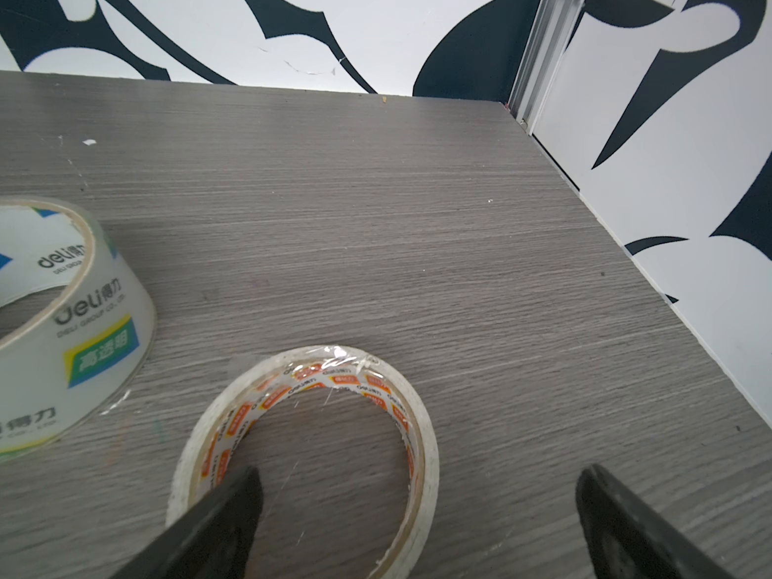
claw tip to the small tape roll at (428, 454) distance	0.035 m
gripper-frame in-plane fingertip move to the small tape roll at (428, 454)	right: 0.004 m, down: 0.023 m
